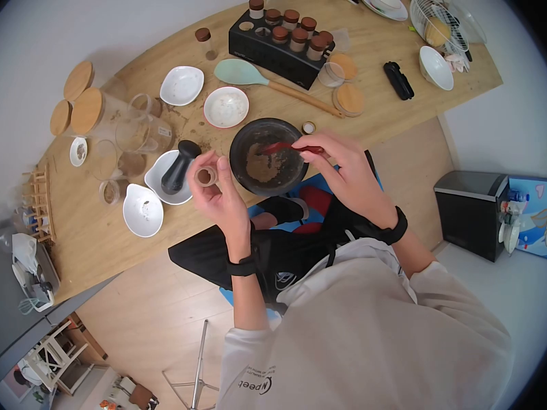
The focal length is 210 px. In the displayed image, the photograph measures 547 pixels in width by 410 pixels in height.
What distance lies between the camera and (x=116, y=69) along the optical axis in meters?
0.364

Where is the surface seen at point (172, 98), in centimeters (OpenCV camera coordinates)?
(-22.6, -24.6, 39.3)

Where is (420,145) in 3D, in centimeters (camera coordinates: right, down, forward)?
(96.5, -38.6, 108.1)

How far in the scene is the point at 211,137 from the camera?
1.390 ft

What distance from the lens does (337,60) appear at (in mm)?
400

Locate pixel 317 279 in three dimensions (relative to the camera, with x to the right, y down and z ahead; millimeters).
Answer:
(93, 153, 409)

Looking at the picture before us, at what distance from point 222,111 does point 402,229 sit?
16.21 inches

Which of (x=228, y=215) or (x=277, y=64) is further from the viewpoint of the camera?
(x=277, y=64)

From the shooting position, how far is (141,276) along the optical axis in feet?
4.069

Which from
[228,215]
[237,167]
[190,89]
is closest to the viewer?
[228,215]

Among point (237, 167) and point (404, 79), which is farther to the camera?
point (404, 79)

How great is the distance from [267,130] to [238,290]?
11.48 inches

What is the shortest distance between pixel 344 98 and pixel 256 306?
46.6 cm

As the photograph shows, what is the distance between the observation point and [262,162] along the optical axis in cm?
40.0

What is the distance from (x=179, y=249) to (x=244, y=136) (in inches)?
17.15

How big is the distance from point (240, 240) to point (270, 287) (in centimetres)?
25.3

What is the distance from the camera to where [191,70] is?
1.212 feet

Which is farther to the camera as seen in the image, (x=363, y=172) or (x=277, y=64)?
(x=277, y=64)

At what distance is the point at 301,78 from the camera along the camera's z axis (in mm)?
393

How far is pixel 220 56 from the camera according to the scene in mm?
394

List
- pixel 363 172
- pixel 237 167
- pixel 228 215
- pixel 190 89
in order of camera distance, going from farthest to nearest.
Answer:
pixel 190 89 → pixel 237 167 → pixel 228 215 → pixel 363 172

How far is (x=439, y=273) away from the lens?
0.244 m

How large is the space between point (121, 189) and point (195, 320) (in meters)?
1.263
